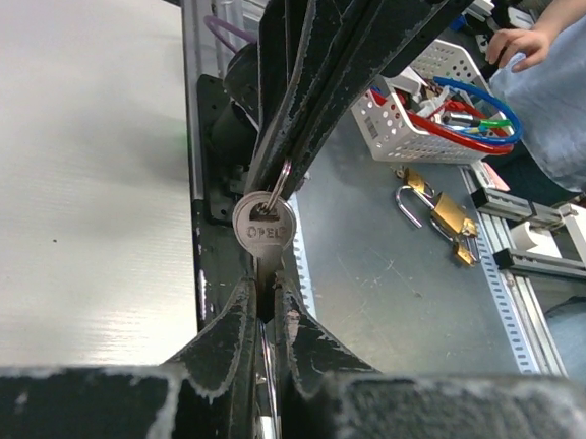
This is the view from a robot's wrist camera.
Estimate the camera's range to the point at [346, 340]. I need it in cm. About 46.3 cm.
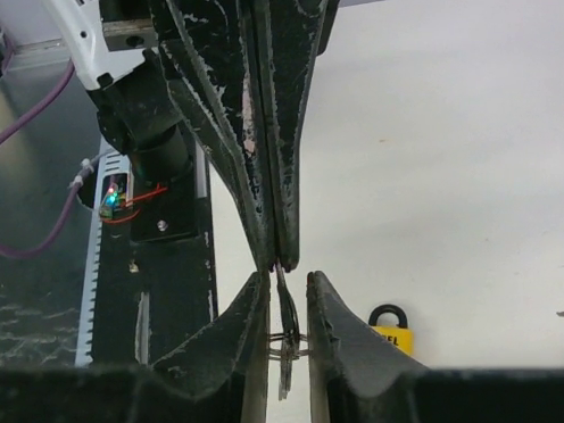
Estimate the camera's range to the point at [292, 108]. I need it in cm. About 13.1 cm.
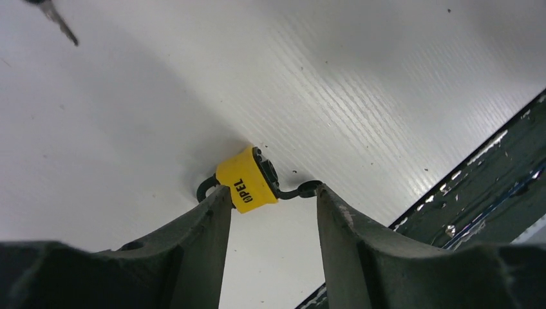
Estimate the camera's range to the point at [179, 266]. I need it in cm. About 7.0 cm.
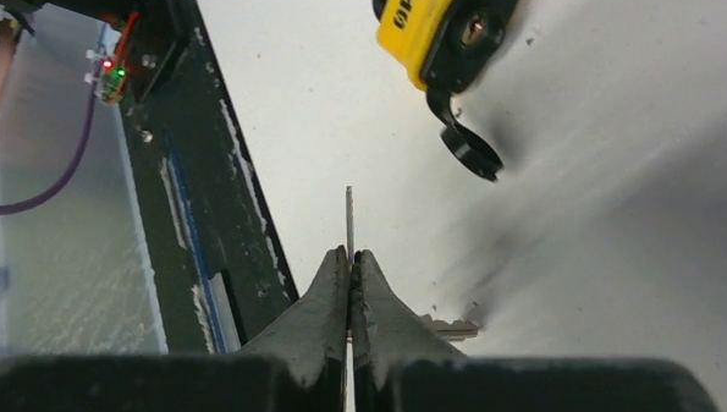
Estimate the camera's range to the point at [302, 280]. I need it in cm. About 24.5 cm.
